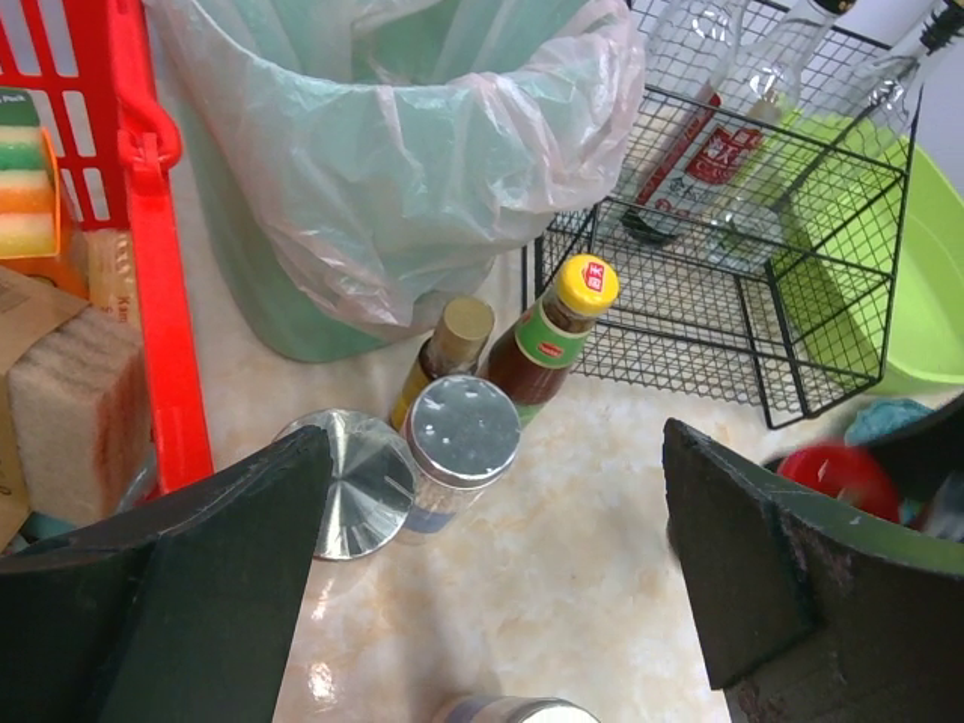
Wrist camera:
<question>Suppose the small bottle @ (530, 362) stays put and the sponge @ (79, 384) gets nudged away from it. Seen from the camera, does the sponge slide right or left?</question>
<answer>Left.</answer>
<question>If I nudge the small bottle @ (530, 362) closer to the sponge, which way does it travel in the photo, right or left?</question>
<answer>Left.</answer>
<question>Suppose the lens is sharp at the distance of the sponge. Is the small bottle @ (530, 362) blurry from being behind the focus or in front of the focus?</question>
<answer>Behind the focus.</answer>
